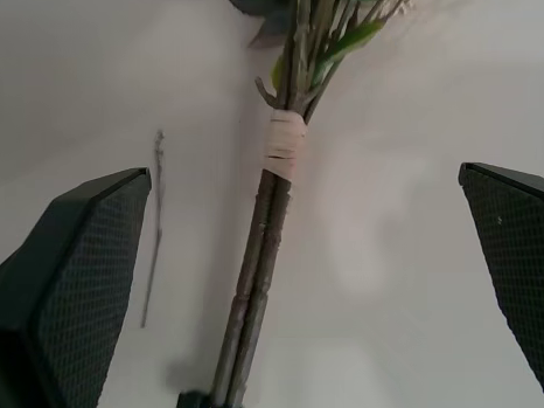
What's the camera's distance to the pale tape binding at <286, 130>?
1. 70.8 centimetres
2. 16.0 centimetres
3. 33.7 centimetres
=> 2.
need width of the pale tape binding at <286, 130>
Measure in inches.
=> 0.5 inches.
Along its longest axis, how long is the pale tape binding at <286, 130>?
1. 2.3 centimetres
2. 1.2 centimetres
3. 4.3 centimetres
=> 1.
